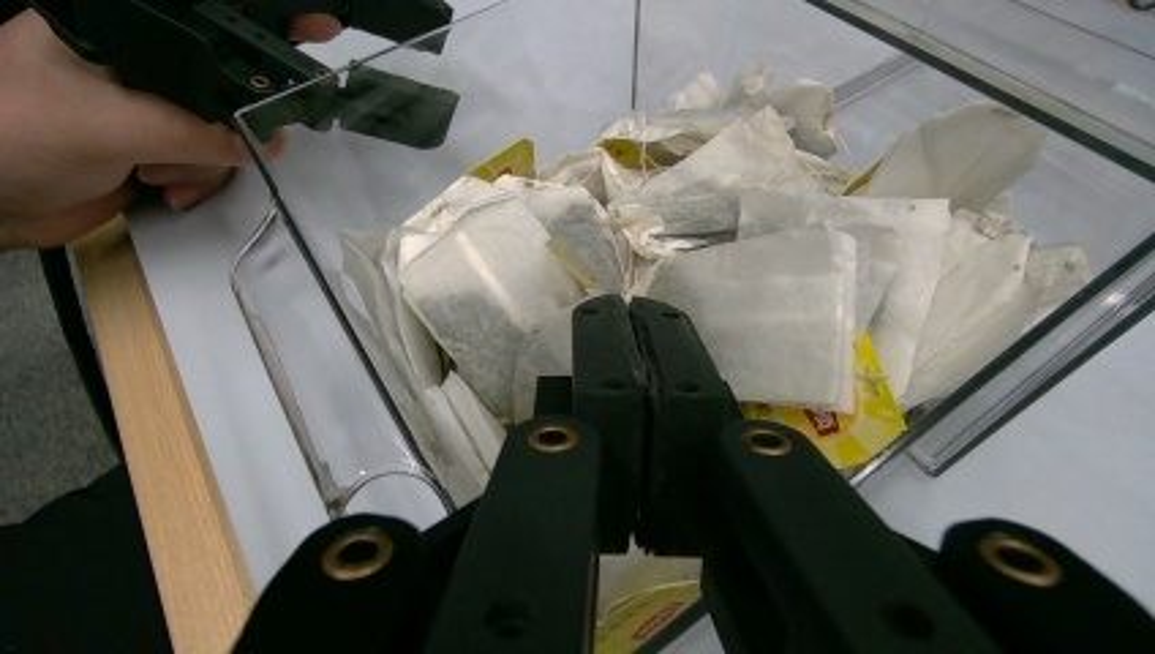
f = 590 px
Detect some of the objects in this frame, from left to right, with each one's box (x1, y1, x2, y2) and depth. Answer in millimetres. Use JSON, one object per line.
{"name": "white tea bag", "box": [379, 229, 444, 390], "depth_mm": 153}
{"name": "white tea bag", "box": [400, 196, 583, 422], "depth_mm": 152}
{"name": "white tea bag", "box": [441, 371, 507, 480], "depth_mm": 144}
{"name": "white tea bag", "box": [496, 177, 629, 294], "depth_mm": 162}
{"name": "white tea bag", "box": [537, 147, 607, 204], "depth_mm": 185}
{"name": "white tea bag", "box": [602, 109, 744, 166], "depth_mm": 172}
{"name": "white tea bag", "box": [646, 226, 855, 411], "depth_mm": 128}
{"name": "white tea bag", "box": [646, 193, 741, 243], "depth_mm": 157}
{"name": "white tea bag", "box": [665, 74, 722, 109], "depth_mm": 209}
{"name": "white tea bag", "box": [722, 63, 774, 109], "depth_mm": 197}
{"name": "white tea bag", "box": [771, 79, 836, 158], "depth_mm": 183}
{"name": "white tea bag", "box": [836, 223, 904, 335], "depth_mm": 132}
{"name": "white tea bag", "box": [861, 101, 1046, 210], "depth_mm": 137}
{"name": "white tea bag", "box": [904, 213, 1030, 401], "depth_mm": 131}
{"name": "white tea bag", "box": [1024, 245, 1092, 327], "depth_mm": 122}

